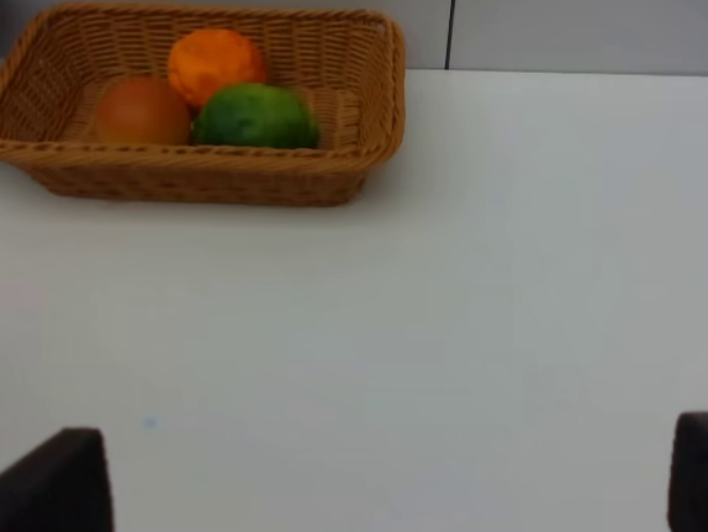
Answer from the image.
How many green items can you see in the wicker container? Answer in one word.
One
The tan basket at [194, 170] is how far from point [12, 438]?
19.3 centimetres.
How much more distant from the viewpoint is the tan basket at [194, 170] than point [154, 523]?
10.2 centimetres.
What's the straight distance from point [403, 251] over to point [154, 523]?
23.9 centimetres.
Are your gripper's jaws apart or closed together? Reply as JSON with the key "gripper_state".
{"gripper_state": "apart"}
Estimate how far from the lens point [251, 358] is.
46.5 centimetres.
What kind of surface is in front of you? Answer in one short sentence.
It is a plain, smooth white surface, like a tabletop.
